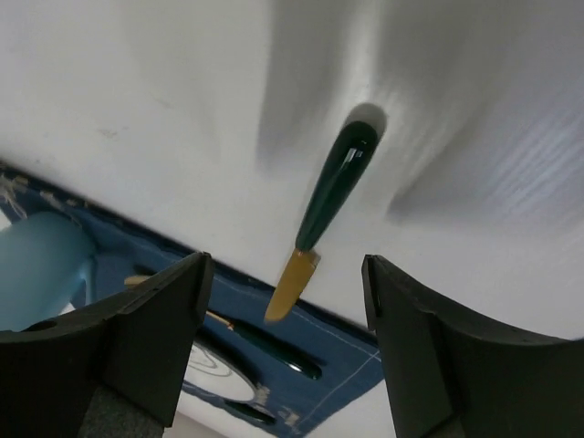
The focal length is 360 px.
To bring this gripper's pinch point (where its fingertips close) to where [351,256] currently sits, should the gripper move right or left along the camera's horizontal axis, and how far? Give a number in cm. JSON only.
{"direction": "right", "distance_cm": 3.3}

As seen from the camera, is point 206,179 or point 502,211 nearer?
point 502,211

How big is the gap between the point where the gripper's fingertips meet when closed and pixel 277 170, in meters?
0.04

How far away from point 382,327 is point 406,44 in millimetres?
92

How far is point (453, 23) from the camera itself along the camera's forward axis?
98 mm

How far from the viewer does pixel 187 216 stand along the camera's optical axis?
0.720 ft

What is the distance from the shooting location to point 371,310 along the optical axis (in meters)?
0.14

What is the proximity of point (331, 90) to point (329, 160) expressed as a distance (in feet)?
0.09

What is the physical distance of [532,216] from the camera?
130 millimetres

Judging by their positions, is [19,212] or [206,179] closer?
[206,179]

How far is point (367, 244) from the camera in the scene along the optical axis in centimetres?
17.4

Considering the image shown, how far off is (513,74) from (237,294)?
8.53 inches

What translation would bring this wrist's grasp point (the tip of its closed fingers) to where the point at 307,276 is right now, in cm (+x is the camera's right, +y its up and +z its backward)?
(1.0, -1.6, -6.0)

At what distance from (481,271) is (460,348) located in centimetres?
10.7

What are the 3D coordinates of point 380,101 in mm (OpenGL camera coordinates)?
(27, 39, -121)

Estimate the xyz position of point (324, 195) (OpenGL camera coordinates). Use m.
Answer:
(0.010, 0.009, -0.151)

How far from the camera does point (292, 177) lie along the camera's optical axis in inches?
6.39

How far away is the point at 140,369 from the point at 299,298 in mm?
155

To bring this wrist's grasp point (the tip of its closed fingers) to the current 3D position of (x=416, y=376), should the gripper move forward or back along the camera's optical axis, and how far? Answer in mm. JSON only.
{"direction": "back", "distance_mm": 61}

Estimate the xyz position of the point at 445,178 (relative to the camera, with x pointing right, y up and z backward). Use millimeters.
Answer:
(54, 14, -132)

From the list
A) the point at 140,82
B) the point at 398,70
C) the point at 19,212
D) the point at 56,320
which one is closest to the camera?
the point at 56,320

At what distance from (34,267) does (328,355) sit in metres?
0.23

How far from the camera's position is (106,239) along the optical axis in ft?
0.94

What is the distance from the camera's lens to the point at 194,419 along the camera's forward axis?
32.45 inches

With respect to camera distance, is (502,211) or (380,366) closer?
(502,211)

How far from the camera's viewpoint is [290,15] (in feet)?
0.37

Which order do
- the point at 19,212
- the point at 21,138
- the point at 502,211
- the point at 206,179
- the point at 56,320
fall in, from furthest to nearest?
the point at 19,212 → the point at 21,138 → the point at 206,179 → the point at 502,211 → the point at 56,320
